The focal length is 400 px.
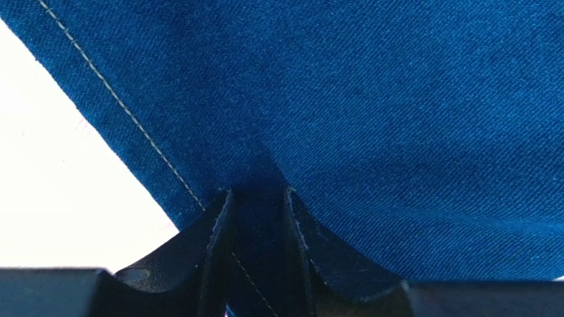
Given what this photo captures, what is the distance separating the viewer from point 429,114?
0.434 ft

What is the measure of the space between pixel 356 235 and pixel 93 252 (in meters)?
0.116

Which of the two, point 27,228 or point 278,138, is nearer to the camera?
point 278,138

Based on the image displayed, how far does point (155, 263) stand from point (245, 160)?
0.065m

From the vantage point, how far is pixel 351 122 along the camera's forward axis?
0.439 feet

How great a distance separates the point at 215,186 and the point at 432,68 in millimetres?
82

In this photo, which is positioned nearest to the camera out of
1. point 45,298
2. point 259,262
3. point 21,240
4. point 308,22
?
point 45,298

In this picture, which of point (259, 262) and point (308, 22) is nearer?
point (308, 22)

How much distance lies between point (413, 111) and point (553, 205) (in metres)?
0.058

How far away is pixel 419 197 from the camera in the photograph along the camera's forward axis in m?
0.141

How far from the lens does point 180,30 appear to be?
124 millimetres

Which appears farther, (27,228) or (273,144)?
(27,228)

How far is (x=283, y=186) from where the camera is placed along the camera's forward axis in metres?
0.144

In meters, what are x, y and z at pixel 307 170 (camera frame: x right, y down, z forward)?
(0.009, 0.004, 0.141)

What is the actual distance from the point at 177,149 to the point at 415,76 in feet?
0.269

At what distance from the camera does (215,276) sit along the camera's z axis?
0.079 meters

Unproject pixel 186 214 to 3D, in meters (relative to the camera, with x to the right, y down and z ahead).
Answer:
(-0.034, 0.020, 0.142)

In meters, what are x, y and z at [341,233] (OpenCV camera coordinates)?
(0.022, 0.028, 0.149)

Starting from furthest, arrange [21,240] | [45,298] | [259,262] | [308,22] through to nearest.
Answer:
[21,240] → [259,262] → [308,22] → [45,298]

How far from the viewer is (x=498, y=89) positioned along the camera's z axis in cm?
13.1

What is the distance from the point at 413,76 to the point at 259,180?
0.204 ft

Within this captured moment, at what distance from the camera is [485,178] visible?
13.8 cm

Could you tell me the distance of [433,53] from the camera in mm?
126
